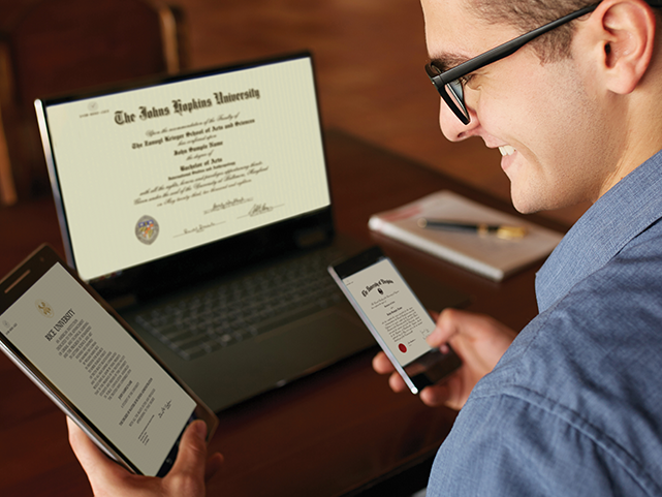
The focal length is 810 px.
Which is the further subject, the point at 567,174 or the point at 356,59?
the point at 356,59

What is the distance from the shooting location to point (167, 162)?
3.53 ft

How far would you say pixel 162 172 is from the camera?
108 centimetres

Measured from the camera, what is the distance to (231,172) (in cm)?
113

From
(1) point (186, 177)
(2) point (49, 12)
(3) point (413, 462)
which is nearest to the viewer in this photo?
(3) point (413, 462)

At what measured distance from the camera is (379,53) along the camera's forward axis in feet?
16.0

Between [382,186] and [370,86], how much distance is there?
2981 mm

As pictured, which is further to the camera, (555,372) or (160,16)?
(160,16)

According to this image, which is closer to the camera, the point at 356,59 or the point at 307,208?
the point at 307,208

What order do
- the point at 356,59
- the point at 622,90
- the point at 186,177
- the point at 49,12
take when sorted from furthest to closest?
the point at 356,59 → the point at 49,12 → the point at 186,177 → the point at 622,90

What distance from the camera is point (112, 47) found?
1.84 meters

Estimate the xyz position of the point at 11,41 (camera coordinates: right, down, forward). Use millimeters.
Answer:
(-672, -435, 1695)

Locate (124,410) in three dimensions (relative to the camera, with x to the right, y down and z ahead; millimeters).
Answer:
(-194, 152, 760)

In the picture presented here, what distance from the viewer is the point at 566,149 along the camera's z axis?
71 centimetres

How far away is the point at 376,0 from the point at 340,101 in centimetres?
239

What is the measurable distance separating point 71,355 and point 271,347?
0.28 meters

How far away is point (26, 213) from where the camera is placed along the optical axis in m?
1.34

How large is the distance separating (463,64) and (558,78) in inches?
3.5

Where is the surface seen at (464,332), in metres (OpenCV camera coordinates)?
(0.15, 0.10, 0.93)

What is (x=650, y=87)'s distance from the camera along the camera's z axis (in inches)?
26.2

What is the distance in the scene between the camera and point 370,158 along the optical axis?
5.08 feet

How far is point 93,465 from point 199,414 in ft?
0.46

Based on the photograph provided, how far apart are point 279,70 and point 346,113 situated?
283cm
